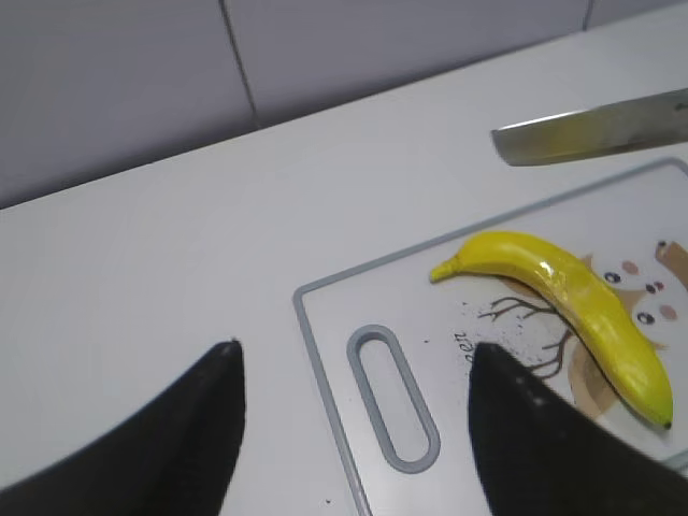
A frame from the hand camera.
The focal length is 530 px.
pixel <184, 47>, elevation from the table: 10.8cm
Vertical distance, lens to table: 38.0cm
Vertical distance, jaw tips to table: 26.6cm
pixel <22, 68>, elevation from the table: 13.2cm
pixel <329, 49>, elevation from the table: 6.0cm
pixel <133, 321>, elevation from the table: 0.0cm
